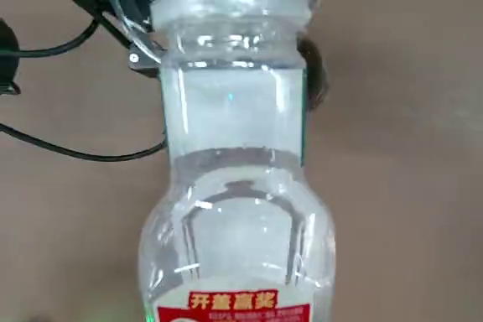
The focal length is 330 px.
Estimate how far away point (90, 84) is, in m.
0.589
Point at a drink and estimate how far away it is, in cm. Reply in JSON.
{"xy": [239, 251], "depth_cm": 10.7}
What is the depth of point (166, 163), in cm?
58.4
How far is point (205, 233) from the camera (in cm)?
11.0
